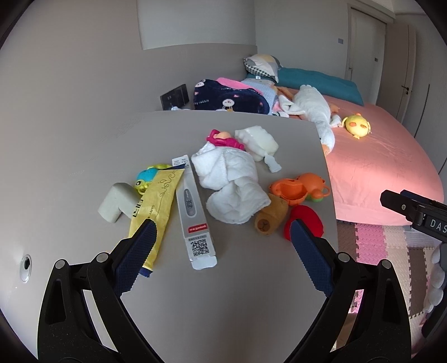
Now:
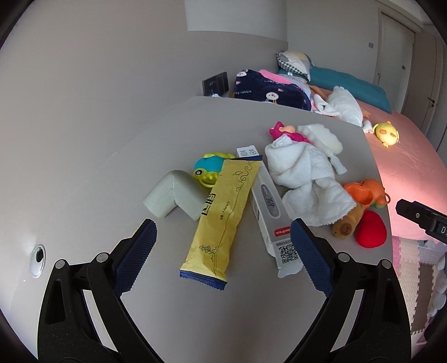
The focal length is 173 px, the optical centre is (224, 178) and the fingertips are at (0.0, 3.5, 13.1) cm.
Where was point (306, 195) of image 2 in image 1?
[227, 195]
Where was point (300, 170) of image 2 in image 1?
[215, 173]
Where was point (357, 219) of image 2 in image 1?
[278, 214]
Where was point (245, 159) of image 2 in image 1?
[175, 167]
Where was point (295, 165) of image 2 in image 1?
[212, 169]
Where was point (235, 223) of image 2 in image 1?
[161, 223]
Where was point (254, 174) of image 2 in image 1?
[176, 180]
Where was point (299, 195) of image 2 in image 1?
[220, 196]
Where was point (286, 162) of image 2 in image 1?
[206, 167]
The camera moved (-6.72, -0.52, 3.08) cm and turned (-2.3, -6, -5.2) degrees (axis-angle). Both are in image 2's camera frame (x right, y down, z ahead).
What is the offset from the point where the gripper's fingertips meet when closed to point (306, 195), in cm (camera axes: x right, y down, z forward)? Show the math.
Same point in image 1: (227, 195)
Lens distortion: too large to triangulate
Depth by eye ≈ 17.6 cm
Right of the camera ≈ 9.2 cm
Down from the camera ≈ 1.9 cm
From the fingertips = (right, down, depth) - fingertips = (9.2, 1.9, 17.6) - (0.0, 3.5, 13.1) = (9.2, -1.6, 4.5) cm
Would closing now pinch that exact spot? no
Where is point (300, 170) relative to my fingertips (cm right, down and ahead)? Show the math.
Same point in image 1: (215, 173)
Lens distortion: too large to triangulate
Depth by eye ≈ 16.9 cm
Right of the camera ≈ 8.1 cm
Down from the camera ≈ -0.8 cm
From the fingertips = (right, down, depth) - fingertips = (8.1, -0.8, 16.9) - (0.0, 3.5, 13.1) = (8.1, -4.3, 3.8) cm
Would closing now pinch that exact spot? no
